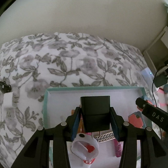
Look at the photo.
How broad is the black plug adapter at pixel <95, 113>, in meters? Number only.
0.037
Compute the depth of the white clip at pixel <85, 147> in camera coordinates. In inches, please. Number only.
5.3
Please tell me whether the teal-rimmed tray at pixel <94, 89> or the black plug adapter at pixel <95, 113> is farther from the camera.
teal-rimmed tray
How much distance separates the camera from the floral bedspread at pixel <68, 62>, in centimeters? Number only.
21.7
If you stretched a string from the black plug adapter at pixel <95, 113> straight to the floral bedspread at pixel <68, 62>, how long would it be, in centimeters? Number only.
17.9
